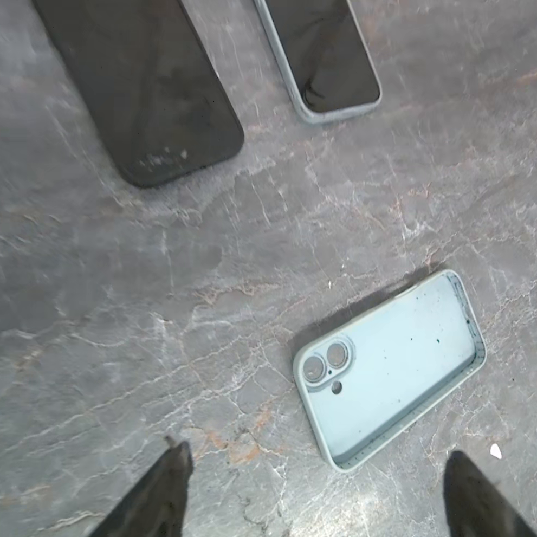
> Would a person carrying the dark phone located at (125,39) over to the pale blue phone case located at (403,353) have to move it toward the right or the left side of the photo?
Right.
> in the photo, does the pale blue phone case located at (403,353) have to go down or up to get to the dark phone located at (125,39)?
Up.
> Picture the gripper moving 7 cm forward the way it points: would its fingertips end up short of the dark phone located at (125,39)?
Yes.
